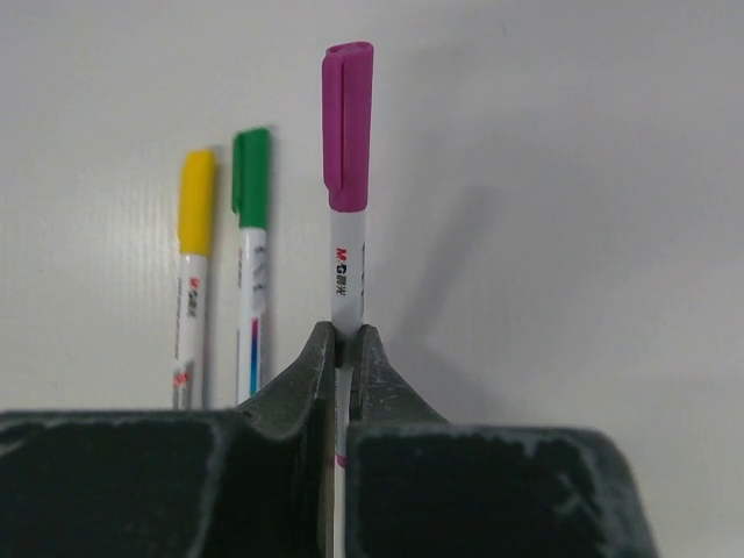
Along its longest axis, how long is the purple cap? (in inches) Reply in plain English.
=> In real life, the purple cap is about 1.6in long.
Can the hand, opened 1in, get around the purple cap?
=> Yes.
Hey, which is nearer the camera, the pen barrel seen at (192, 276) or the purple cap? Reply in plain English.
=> Of the pen barrel seen at (192, 276) and the purple cap, the lower depth value goes to the purple cap.
